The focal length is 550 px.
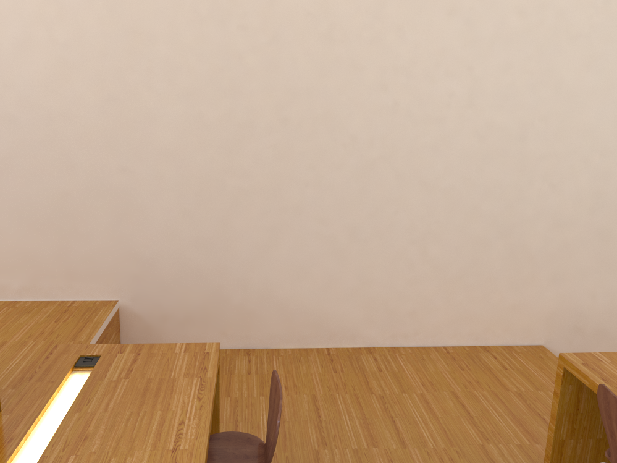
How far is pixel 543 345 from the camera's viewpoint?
4.23 m

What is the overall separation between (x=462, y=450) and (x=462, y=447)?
23mm

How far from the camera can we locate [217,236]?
378cm

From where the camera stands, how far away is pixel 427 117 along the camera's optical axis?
12.3ft

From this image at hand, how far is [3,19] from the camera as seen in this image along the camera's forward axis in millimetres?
3346

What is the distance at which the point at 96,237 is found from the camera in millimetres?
3696

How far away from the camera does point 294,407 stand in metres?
3.22

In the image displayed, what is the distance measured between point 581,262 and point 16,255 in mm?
4030

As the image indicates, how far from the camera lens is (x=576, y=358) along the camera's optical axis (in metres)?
2.59

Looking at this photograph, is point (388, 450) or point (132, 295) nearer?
point (388, 450)

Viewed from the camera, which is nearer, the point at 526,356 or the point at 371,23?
the point at 371,23

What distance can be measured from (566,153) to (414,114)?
1156 mm

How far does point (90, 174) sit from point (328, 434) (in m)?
2.23

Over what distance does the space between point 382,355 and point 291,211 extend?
1232 millimetres

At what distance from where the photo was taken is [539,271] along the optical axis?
4.09 m

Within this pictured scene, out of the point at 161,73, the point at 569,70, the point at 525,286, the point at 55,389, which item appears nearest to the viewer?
the point at 55,389

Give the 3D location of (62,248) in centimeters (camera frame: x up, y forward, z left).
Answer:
(-12, 369, 166)

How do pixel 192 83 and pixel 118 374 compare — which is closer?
pixel 118 374

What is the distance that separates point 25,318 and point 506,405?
9.92 feet

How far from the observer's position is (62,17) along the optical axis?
11.1 feet

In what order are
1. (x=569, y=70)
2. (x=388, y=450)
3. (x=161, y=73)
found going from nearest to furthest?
(x=388, y=450) < (x=161, y=73) < (x=569, y=70)

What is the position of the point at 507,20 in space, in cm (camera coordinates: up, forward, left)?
(141, 366, -133)

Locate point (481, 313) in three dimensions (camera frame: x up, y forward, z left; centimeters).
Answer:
(-61, 412, -130)
